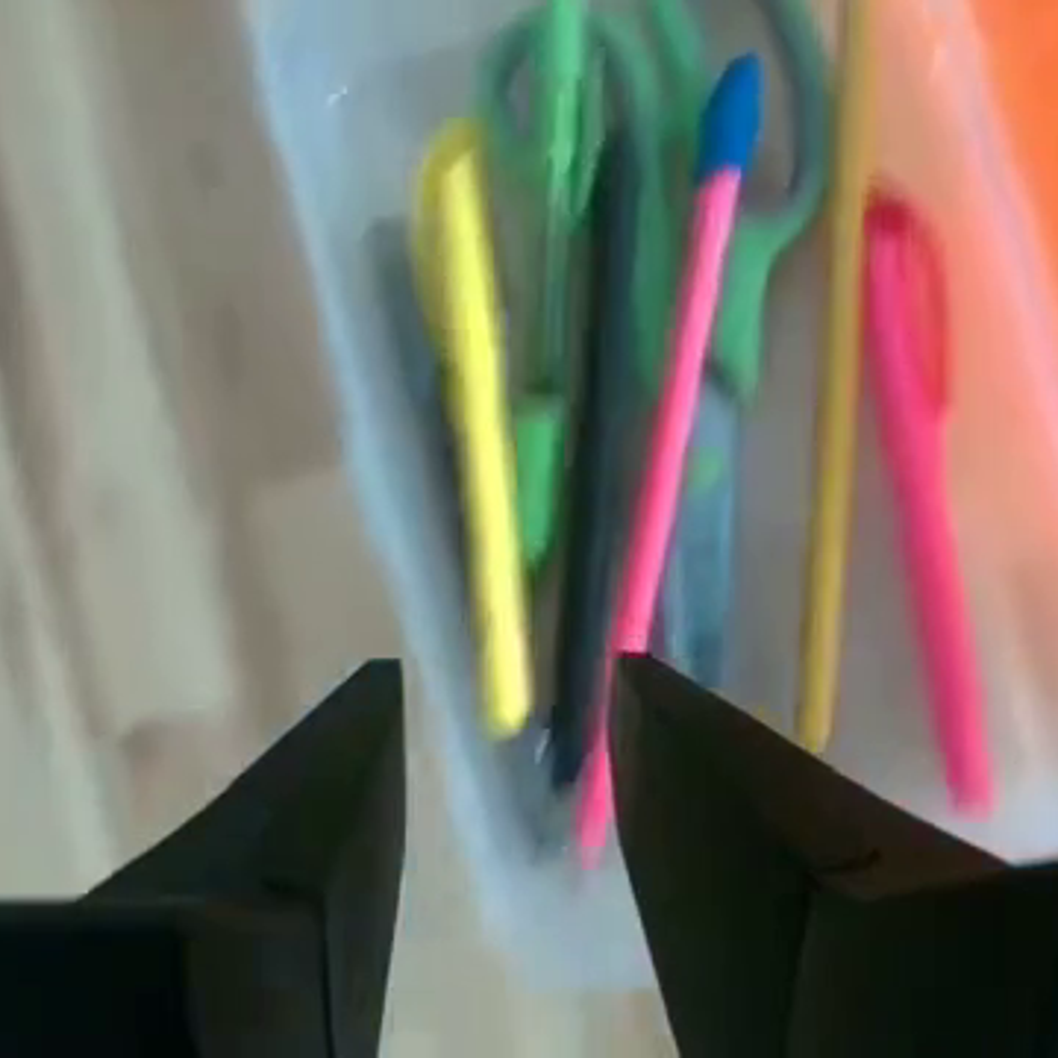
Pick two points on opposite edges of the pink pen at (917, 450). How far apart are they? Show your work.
Physical span: about 13.0 cm
Endpoints: (893, 196), (952, 801)
Span in the image = sqrt((952 - 893)^2 + (801 - 196)^2) = 608 px
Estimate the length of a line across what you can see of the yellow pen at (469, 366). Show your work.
Physical span: about 13.5 cm
Endpoints: (438, 136), (519, 730)
Span in the image = sqrt((519 - 438)^2 + (730 - 136)^2) = 599 px
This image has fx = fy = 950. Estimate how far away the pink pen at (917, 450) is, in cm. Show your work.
Distance from the camera = focal length * physical span / span in the image = 950 * 13.0 / 608 = 20.3 cm
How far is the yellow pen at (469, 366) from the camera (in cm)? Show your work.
Distance from the camera = focal length * physical span / span in the image = 950 * 13.5 / 599 = 21.4 cm
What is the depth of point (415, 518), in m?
0.227
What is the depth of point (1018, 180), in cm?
18.3
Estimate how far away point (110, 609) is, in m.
0.238
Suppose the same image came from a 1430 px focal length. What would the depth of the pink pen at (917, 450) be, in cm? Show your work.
Distance from the camera = focal length * physical span / span in the image = 1430 * 13.0 / 608 = 30.6 cm
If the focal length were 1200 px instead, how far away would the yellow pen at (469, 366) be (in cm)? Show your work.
Distance from the camera = focal length * physical span / span in the image = 1200 * 13.5 / 599 = 27.0 cm
